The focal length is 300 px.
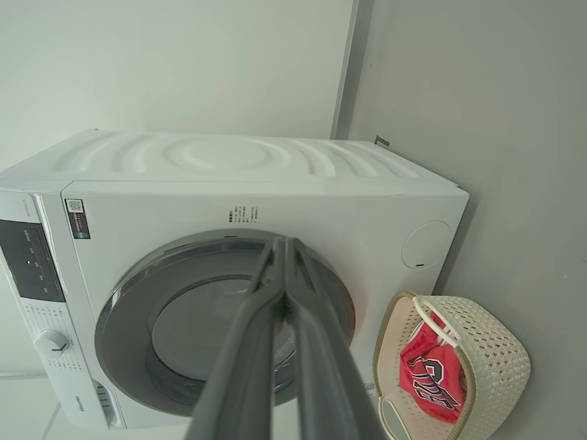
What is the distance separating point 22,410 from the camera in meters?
0.816

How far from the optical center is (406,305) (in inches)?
18.07

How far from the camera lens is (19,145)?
2.197 feet

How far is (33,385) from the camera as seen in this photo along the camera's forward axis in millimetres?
871

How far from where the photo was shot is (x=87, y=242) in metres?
0.343

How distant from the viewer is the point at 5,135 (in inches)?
25.90

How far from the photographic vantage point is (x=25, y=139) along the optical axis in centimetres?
66.9
